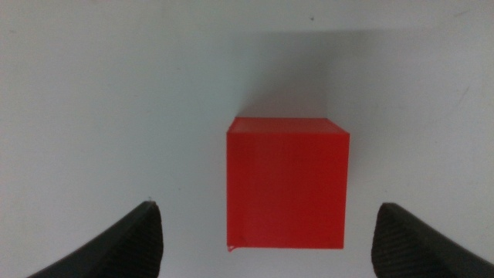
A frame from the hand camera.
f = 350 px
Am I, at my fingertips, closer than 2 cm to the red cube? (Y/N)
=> N
